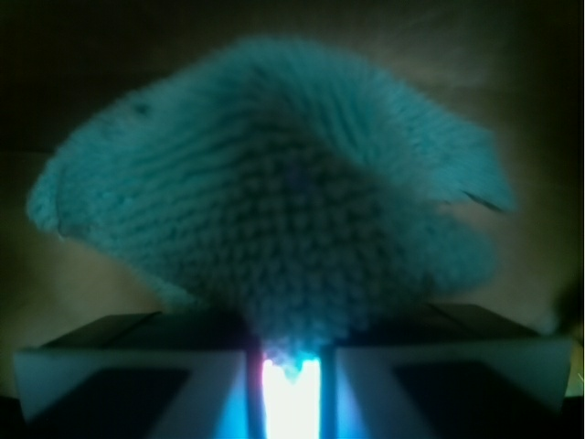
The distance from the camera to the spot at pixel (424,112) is 7 centimeters.
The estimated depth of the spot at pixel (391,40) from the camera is 7 centimeters.
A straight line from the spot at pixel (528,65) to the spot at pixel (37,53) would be 12 centimeters long.
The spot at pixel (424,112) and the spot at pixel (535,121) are 3 centimeters apart.
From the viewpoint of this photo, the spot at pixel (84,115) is 7 centimeters away.
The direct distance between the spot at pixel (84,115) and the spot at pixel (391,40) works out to 8 centimeters.
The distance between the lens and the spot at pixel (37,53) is 7 centimeters.
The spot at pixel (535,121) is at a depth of 7 centimeters.
